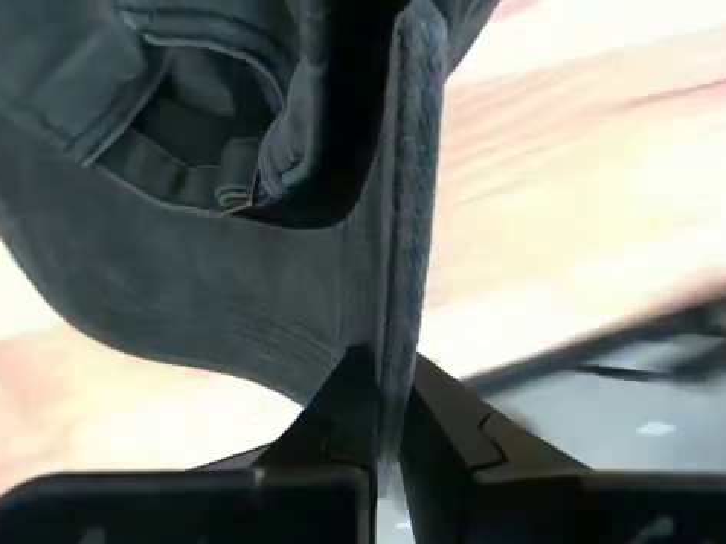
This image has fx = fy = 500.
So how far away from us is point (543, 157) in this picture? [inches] 8.3
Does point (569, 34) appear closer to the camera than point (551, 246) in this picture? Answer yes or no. Yes.
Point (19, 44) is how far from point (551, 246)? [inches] 8.4
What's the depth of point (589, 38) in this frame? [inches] 7.8
